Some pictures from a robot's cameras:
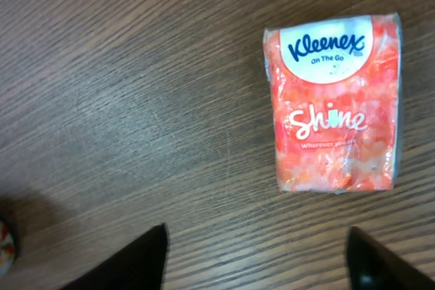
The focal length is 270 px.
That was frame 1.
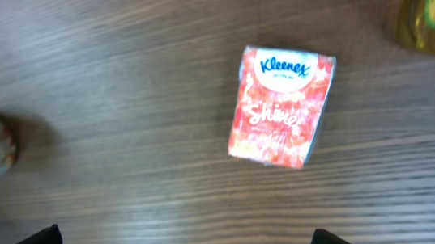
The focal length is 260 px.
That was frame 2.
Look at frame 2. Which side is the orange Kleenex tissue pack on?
right

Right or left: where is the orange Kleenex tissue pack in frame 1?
right

